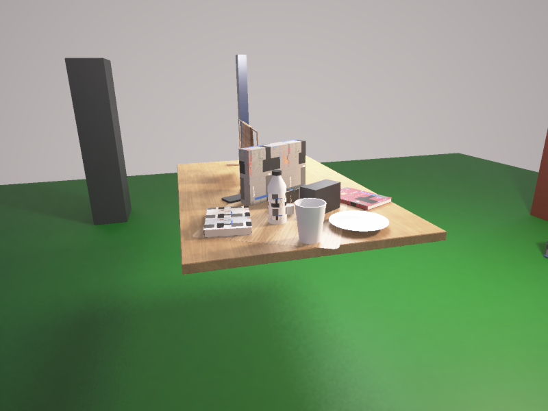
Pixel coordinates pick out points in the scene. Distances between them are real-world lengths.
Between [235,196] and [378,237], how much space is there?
1.998 ft

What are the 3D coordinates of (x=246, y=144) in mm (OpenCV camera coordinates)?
(-131, -290, 1784)

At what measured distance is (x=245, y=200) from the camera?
4.643 ft

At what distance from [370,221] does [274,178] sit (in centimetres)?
33.9

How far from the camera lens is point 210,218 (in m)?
1.21

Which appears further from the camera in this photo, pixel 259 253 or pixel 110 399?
pixel 110 399

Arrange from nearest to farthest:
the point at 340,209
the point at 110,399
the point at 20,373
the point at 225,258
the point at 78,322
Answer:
the point at 225,258, the point at 340,209, the point at 110,399, the point at 20,373, the point at 78,322

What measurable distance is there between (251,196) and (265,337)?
36.43 inches

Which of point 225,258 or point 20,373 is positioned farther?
point 20,373

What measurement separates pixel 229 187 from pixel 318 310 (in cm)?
98.2

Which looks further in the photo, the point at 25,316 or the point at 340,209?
the point at 25,316

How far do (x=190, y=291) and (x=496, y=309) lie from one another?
6.019 feet

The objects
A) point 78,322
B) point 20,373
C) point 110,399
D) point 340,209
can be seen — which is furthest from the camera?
point 78,322

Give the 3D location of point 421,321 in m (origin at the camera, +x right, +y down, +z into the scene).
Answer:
(0.812, 0.638, 2.073)

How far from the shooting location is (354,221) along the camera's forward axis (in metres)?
1.22

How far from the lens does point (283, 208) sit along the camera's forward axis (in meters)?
1.20

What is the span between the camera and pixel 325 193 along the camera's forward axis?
4.189 feet

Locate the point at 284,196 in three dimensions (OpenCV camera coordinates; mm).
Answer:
(34, -29, 1195)

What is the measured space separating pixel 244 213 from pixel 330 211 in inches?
11.96

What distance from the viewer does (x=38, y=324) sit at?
6.920 ft

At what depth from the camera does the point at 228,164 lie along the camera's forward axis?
2072 millimetres

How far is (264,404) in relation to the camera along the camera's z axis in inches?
61.34

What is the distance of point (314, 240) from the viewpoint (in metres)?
1.06
